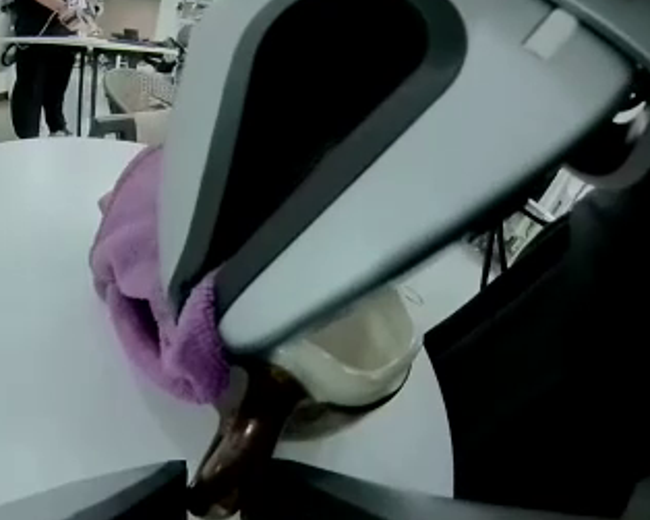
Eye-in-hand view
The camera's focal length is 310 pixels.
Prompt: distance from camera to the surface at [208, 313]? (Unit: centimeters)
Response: 8 cm from the camera.

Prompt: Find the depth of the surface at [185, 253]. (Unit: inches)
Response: The depth is 3 in.

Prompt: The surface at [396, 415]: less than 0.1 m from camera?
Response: no

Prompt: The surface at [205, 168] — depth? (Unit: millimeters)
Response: It's about 85 mm away.

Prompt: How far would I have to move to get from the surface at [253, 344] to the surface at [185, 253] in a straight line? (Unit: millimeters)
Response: Estimated: 33 mm.

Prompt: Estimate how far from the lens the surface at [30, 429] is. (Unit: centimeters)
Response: Depth: 8 cm.

